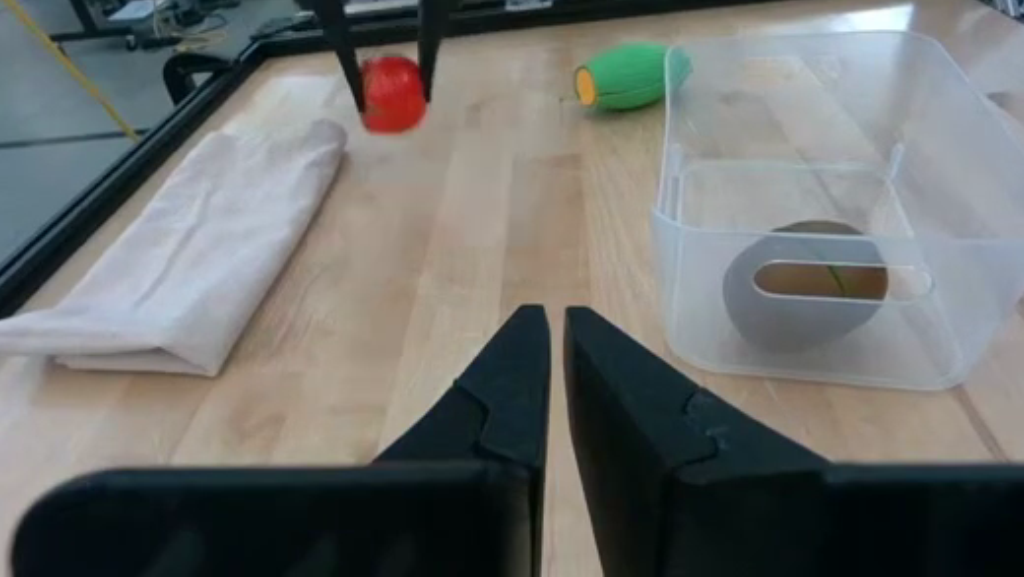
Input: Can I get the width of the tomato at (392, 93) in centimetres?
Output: 3.5 centimeters
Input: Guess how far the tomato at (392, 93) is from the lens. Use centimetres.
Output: 39.5 centimeters
